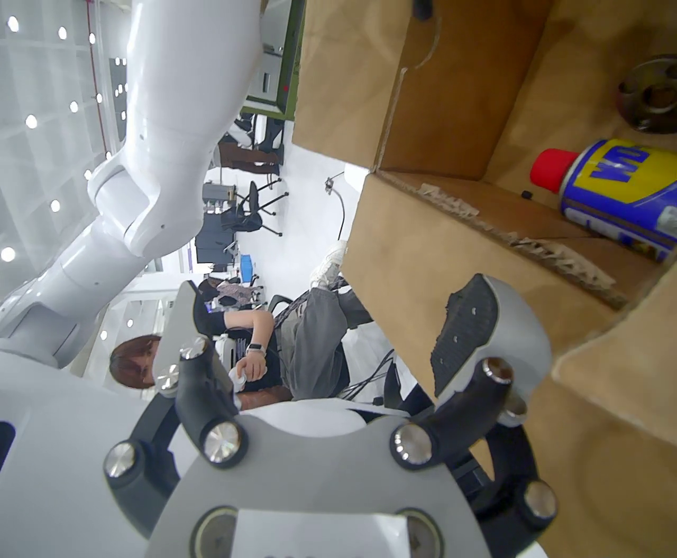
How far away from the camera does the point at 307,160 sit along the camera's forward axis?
2438 millimetres

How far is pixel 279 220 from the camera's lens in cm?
324.6

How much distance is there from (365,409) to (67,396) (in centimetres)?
44.0

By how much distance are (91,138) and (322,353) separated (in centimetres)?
652.0

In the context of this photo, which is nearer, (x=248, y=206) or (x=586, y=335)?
(x=586, y=335)

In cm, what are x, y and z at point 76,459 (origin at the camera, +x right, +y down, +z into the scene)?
(-24.7, 18.3, 21.7)

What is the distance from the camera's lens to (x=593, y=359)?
9.6cm

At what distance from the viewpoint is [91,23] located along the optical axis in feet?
12.50

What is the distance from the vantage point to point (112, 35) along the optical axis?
399.0 centimetres

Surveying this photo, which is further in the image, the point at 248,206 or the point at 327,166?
the point at 248,206

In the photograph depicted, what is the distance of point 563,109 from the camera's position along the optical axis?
0.21 m

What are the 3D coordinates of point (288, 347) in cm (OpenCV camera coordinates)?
(-17.3, 30.4, 99.4)

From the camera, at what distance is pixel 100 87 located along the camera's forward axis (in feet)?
14.22

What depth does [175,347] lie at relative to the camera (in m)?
0.09

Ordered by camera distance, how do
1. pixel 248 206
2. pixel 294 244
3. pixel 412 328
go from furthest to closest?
pixel 248 206 > pixel 294 244 > pixel 412 328

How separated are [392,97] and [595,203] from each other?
183 mm

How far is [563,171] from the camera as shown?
0.600 ft

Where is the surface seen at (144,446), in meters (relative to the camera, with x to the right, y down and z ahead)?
(-0.050, 0.047, 0.064)

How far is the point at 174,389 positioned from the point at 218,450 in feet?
0.10

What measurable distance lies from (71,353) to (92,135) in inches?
255.81

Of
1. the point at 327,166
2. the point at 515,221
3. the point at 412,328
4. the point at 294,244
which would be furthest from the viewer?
the point at 294,244

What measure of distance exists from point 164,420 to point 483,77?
0.37 metres
